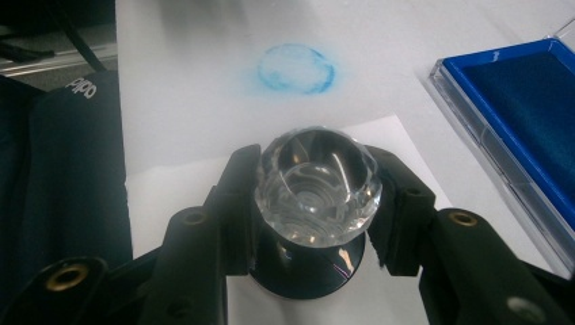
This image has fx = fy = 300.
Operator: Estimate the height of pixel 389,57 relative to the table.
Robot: 0.000m.
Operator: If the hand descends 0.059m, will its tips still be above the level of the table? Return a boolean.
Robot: False.
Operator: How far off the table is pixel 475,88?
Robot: 0.015m.
